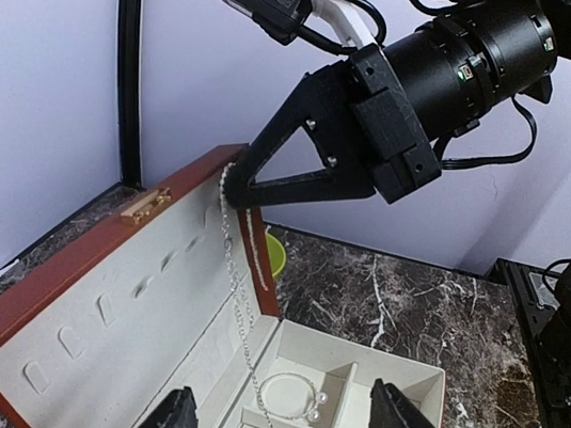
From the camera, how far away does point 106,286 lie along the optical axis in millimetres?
165

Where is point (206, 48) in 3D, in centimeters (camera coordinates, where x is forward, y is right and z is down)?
(55.9, -13.0, -27.5)

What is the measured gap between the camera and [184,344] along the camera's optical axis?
0.775ft

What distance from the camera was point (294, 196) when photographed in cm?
19.2

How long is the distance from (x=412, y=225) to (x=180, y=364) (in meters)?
0.481

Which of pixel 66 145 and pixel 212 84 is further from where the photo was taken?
pixel 212 84

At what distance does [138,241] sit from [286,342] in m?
0.216

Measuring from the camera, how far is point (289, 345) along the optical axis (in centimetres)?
35.2

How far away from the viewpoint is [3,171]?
39.5cm

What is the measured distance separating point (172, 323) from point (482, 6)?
0.262 metres

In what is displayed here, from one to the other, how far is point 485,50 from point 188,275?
222 mm

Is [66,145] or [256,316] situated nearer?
[256,316]

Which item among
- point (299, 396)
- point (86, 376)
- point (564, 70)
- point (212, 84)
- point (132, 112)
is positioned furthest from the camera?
point (132, 112)

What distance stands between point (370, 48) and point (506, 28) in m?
0.084

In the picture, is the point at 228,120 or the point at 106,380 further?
the point at 228,120

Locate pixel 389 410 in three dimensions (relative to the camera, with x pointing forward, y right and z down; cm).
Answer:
(8.1, 2.6, 4.9)

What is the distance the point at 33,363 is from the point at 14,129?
0.422 meters

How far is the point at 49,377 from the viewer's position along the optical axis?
0.423ft

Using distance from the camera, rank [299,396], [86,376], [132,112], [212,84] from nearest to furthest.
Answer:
[86,376] → [299,396] → [212,84] → [132,112]

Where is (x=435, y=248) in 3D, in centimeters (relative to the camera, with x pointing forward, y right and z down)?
(61.1, 26.7, 6.1)

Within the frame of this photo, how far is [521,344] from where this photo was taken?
1.341 ft

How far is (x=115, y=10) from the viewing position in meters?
0.517

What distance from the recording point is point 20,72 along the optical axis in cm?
37.8
